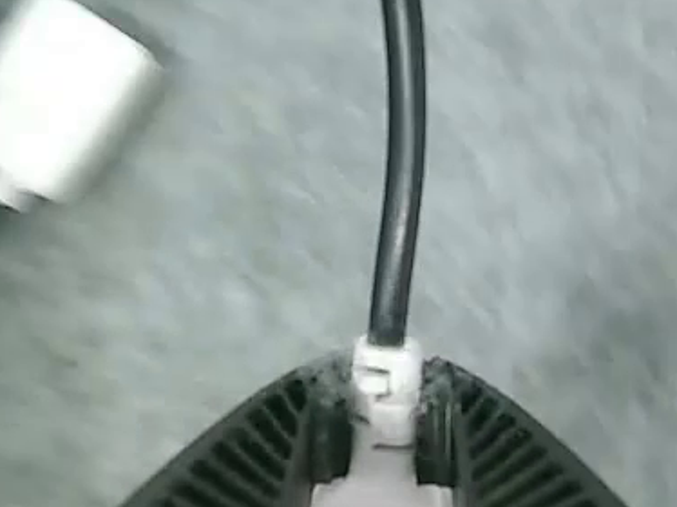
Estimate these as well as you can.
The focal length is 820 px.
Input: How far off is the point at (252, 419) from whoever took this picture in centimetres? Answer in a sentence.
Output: In this image, the depth of the point at (252, 419) is roughly 11.3 cm.
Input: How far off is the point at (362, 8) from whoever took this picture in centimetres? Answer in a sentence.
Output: In this image, the depth of the point at (362, 8) is roughly 26.9 cm.
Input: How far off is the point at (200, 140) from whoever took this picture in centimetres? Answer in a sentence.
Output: In this image, the depth of the point at (200, 140) is roughly 26.3 cm.
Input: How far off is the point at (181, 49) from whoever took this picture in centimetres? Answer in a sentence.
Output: In this image, the depth of the point at (181, 49) is roughly 26.6 cm.
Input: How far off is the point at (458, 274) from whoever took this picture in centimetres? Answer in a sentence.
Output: In this image, the depth of the point at (458, 274) is roughly 26.2 cm.
